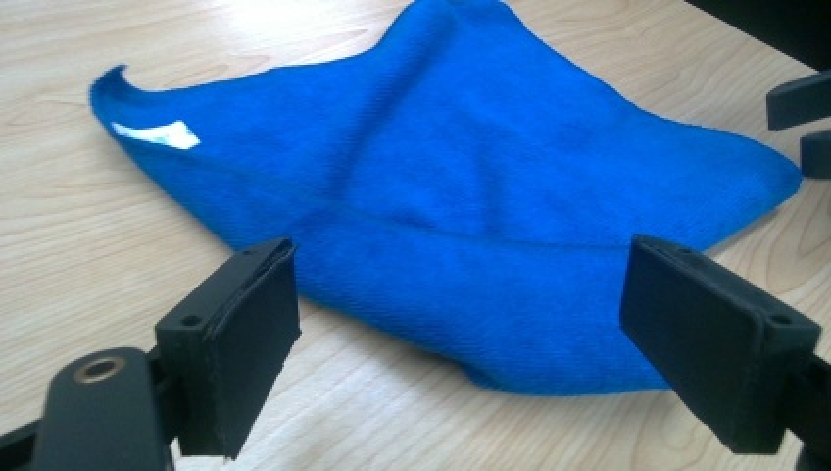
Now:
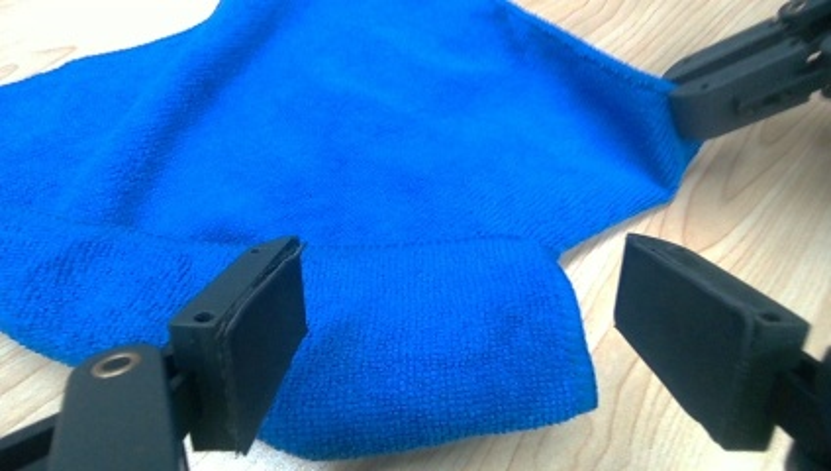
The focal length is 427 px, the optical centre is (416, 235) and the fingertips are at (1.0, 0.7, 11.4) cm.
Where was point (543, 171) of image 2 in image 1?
[658, 200]
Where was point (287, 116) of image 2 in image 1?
[443, 135]
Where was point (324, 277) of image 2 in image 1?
[504, 262]
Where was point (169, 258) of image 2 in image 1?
[381, 231]
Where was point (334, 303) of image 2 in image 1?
[517, 281]
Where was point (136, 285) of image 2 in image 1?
[362, 248]
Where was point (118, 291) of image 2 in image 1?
[350, 250]
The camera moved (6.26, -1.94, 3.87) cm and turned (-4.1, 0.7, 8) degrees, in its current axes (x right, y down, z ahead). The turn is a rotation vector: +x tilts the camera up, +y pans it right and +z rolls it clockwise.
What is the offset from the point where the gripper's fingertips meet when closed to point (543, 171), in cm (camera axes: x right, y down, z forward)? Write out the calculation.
Same point in image 1: (658, 200)
Lens distortion: small
Corrected for the turn = (658, 200) rotated by (4.1, -0.7, -8) degrees = (644, 136)
Disparity in x = 644 − 543 = 101 px
Pixels from centre = 644 − 416 = 228 px
Depth = (focal length × move right − pixels from centre × move ahead) ÷ disparity = (427 × 6.26 − 228 × 3.87) ÷ 101 = (2673.02 − 882.36) ÷ 101 = 1790.66 ÷ 101 = 17.7 cm
Right of the camera = (x − centre x) × depth ÷ focal length = (543 − 416) × 17.7 ÷ 427 = 5.3 cm
Down from the camera = (y − centre y) × depth ÷ focal length = (171 − 235) × 17.7 ÷ 427 = -2.7 cm
From the fingertips = (right, down, depth) − fingertips = (5.3, -2.7, 17.7) − (1.0, 0.7, 11.4) = (4.3, -3.4, 6.3) cm
Would closing now pinch that exact spot? no
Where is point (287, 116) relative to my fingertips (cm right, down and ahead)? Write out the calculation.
Same point in image 1: (443, 135)
Lens distortion: small
Corrected for the turn = (443, 135) rotated by (4.1, -0.7, -8) degrees = (422, 100)
Disparity in x = 422 − 287 = 135 px
Pixels from centre = 422 − 416 = 6 px
Depth = (focal length × move right − pixels from centre × move ahead) ÷ disparity = (427 × 6.26 − 6 × 3.87) ÷ 135 = (2673.02 − 23.22) ÷ 135 = 2649.8 ÷ 135 = 19.6 cm
Right of the camera = (x − centre x) × depth ÷ focal length = (287 − 416) × 19.6 ÷ 427 = -5.9 cm
Down from the camera = (y − centre y) × depth ÷ focal length = (116 − 235) × 19.6 ÷ 427 = -5.5 cm
From the fingertips = (right, down, depth) − fingertips = (-5.9, -5.5, 19.6) − (1.0, 0.7, 11.4) = (-6.9, -6.2, 8.2) cm
Would closing now pinch that exact spot? no
